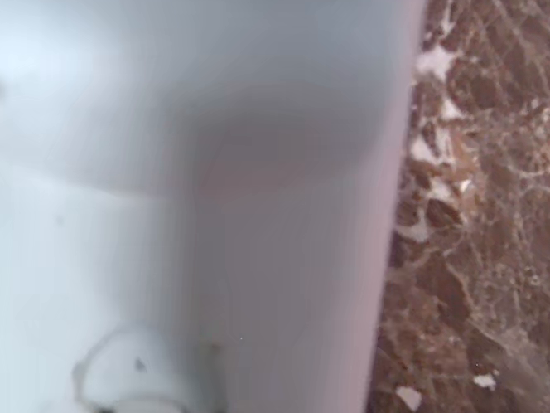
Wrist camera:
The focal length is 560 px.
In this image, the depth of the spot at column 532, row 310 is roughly 15 cm.
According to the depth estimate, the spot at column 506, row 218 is 16 cm from the camera.
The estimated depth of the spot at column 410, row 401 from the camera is 13 cm.
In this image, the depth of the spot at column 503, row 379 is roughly 14 cm.
